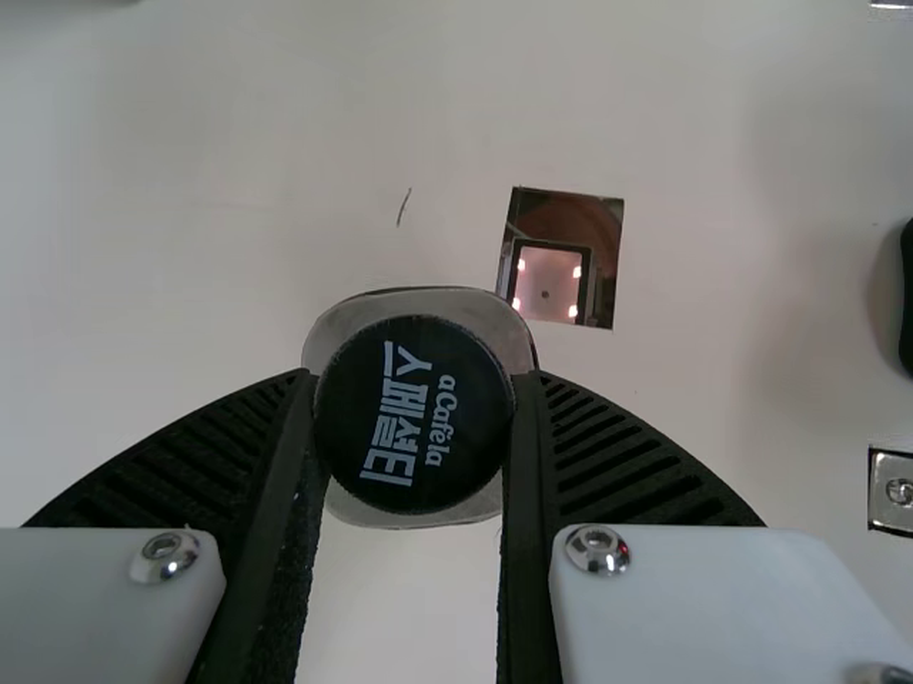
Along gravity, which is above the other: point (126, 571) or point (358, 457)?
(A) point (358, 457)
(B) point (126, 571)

(B) point (126, 571)

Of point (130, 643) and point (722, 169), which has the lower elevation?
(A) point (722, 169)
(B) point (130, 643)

(A) point (722, 169)

